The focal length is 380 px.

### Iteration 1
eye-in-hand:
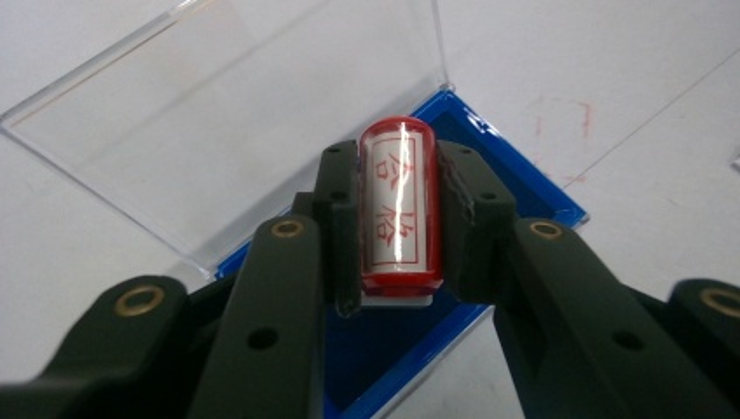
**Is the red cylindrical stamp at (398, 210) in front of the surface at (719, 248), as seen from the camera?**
yes

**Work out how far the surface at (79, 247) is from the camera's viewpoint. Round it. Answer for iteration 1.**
18 cm, roughly.


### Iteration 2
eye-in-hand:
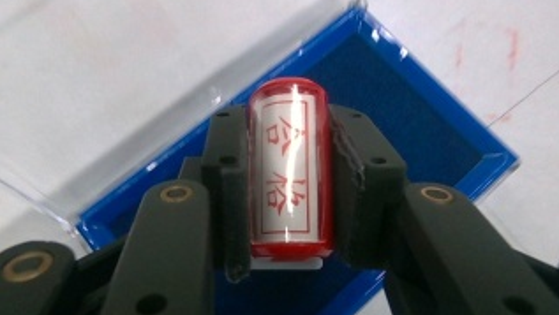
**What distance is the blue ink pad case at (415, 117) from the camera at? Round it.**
About 14 cm from the camera.

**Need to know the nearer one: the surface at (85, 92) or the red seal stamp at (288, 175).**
It's the red seal stamp at (288, 175).

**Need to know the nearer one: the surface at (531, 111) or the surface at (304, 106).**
That's the surface at (304, 106).

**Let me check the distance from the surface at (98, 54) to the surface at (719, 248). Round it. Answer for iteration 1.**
They're about 33 cm apart.

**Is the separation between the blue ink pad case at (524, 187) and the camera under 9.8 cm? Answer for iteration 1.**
no

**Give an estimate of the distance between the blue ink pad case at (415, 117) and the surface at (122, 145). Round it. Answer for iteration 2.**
It's about 11 cm.

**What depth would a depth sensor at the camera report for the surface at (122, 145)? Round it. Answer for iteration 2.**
Depth: 15 cm.

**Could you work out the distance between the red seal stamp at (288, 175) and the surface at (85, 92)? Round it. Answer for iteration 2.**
I'd say 10 cm.

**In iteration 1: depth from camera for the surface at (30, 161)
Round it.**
Roughly 19 cm.

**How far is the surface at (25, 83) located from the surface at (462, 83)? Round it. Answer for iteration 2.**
Estimated: 18 cm.

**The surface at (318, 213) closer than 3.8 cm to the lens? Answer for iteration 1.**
no

